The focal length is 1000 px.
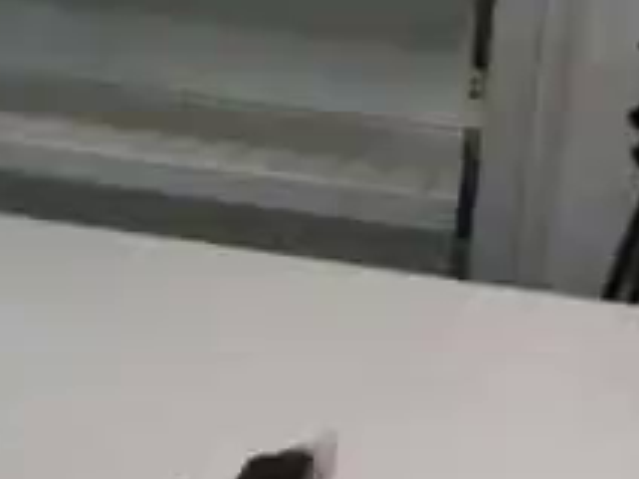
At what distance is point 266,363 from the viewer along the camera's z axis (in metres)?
0.505

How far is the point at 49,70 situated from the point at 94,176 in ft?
1.590

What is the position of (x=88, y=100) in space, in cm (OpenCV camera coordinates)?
(-30.4, -18.9, 145.3)

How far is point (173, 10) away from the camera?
1.524m

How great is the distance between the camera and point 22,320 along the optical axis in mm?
548

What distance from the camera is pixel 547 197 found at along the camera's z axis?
5.067ft

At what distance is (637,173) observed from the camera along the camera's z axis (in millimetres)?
1496

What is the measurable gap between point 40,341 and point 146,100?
3.247 feet

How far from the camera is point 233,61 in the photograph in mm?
1514

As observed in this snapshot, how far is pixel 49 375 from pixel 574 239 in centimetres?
118.8

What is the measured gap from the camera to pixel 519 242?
1.562 meters

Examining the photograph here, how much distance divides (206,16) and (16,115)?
31.6 centimetres

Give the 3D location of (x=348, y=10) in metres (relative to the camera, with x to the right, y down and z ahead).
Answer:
(0.046, -0.324, 1.439)

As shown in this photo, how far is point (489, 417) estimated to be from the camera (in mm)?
450

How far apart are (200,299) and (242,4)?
0.976 meters

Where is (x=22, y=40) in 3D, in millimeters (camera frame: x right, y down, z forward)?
(-431, -297, 1609)

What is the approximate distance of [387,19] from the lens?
1.424m
